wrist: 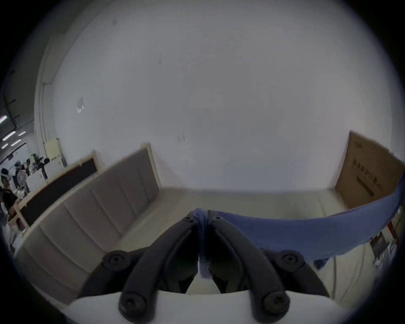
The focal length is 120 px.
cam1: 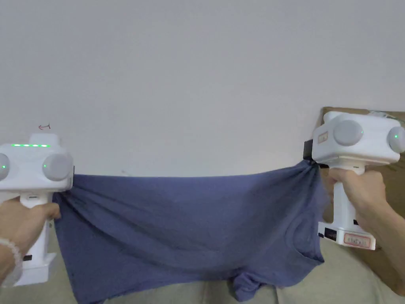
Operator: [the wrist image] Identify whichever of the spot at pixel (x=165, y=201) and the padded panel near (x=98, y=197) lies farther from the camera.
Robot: The spot at pixel (x=165, y=201)
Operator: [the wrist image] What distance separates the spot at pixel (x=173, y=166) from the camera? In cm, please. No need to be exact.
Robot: 86 centimeters
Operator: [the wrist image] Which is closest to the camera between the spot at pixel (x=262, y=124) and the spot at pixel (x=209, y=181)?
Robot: The spot at pixel (x=262, y=124)
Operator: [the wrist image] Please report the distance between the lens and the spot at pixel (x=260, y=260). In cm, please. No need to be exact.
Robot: 4 centimeters
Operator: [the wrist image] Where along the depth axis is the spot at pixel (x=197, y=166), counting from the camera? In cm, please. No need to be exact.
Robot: 81 centimeters
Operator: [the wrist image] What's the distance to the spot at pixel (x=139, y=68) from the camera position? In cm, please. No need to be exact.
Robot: 58 centimeters
